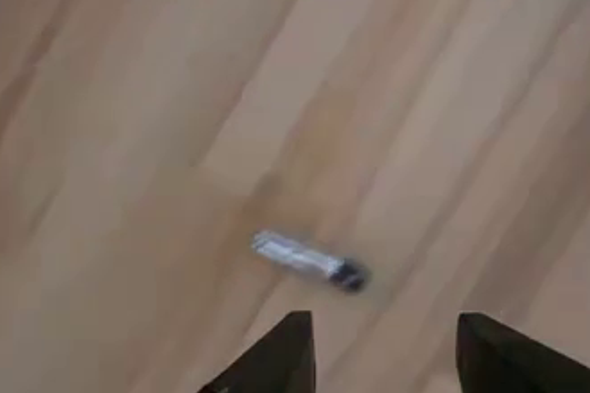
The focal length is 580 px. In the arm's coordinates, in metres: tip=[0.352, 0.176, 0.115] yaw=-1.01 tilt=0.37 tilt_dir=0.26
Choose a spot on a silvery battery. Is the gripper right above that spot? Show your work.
Silvery battery: pixel (309, 259)
Spot straight below the gripper: (326, 289)
Error right in the picture ≈ -0.007 m
Error up in the picture ≈ 0.011 m
Picture right, in the arm's axes = (cos(yaw), sin(yaw)) = (cos(-1.01), sin(-1.01)) = (0.532, -0.847)
Picture up, in the arm's axes = (-sin(yaw), cos(yaw)) = (0.847, 0.532)
Move = error right × picture right + error up × picture up = -0.007 × (0.532, -0.847) + 0.011 × (0.847, 0.532) = (0.006, 0.012) m
New position = tip + move = (0.352, 0.176) + (0.006, 0.012) = (0.358, 0.188) m
Distance to move = √(0.006² + 0.012²) = 0.013 m
Lined up (within 0.02 m)? 0.013 < 0.02, so yes
